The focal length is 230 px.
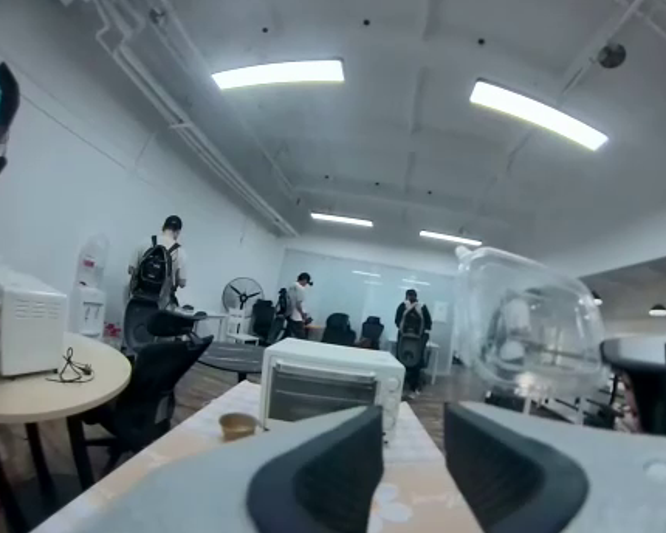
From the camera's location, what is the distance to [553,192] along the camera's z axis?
293.7cm

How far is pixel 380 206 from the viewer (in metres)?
5.330

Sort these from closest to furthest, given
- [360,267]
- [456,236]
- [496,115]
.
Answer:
[496,115] < [456,236] < [360,267]

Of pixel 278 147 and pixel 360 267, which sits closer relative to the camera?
pixel 278 147

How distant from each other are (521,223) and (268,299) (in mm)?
6144

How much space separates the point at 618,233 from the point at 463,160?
8.733 ft

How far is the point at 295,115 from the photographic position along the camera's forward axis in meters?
3.353

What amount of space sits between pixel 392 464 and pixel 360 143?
13.252 feet

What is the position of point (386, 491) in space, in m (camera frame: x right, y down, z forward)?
(0.087, 0.526, 0.399)

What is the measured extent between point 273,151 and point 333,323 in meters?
3.669

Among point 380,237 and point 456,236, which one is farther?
point 380,237

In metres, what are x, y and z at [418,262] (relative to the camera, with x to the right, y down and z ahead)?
(1.998, -0.116, 5.252)

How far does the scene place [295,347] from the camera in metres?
0.758

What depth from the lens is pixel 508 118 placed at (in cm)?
213.1

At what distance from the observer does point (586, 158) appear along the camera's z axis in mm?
1945

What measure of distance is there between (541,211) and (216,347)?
5.715 m

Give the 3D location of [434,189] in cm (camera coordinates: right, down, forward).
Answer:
(193.2, -157.8, 426.3)

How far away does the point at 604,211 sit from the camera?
197.6cm

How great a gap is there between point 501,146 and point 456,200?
184.3 cm

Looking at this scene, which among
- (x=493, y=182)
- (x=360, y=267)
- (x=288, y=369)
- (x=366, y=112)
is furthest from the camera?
(x=360, y=267)

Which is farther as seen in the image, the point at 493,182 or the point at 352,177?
the point at 352,177

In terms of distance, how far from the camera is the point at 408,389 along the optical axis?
337.5 centimetres

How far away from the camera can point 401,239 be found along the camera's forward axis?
17.917 feet
